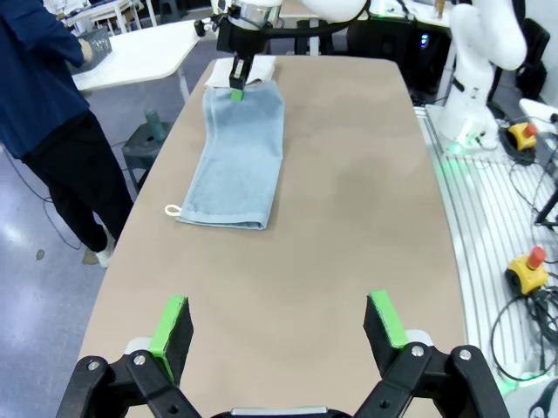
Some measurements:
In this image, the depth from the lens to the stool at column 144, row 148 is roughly 55.8 inches.
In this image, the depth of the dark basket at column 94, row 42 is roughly 41.4 inches.
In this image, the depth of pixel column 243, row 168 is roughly 24.5 inches.
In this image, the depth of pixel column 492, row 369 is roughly 18.2 inches.
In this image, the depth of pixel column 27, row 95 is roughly 23.8 inches.
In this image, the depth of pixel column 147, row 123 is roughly 55.4 inches.
